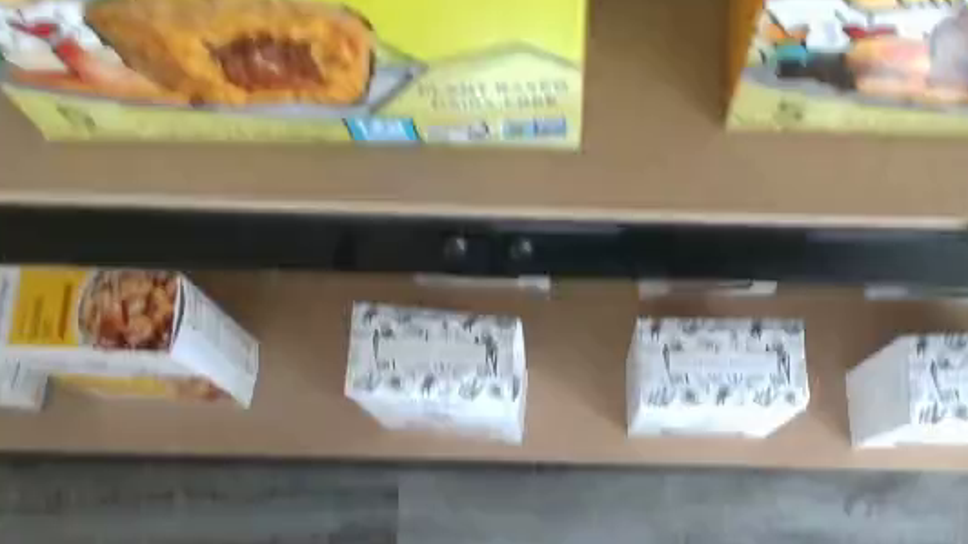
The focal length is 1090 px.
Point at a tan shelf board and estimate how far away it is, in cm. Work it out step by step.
Pixel: (579, 328)
Endpoints: (529, 461), (533, 295)
Span in the image = sqrt((533 - 529)^2 + (461 - 295)^2) = 166 px
Physical span ≈ 14.7 cm
Distance from the camera = focal length * physical span / span in the image = 1090 * 14.7 / 166 = 96.5 cm
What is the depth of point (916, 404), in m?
0.775
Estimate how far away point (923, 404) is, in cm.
77.4
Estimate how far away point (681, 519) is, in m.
1.006
